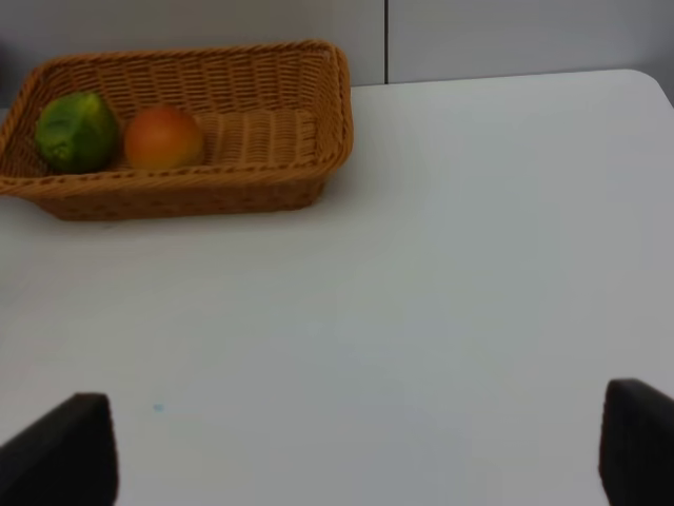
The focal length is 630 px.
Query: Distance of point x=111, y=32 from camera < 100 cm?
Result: Yes
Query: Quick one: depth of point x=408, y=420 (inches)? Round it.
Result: About 16 in
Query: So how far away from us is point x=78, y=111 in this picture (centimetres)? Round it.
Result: About 54 cm
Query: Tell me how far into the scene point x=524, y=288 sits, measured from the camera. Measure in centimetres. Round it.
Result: About 47 cm
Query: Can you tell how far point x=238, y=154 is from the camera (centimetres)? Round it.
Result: About 59 cm
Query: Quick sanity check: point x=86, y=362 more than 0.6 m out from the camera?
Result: No
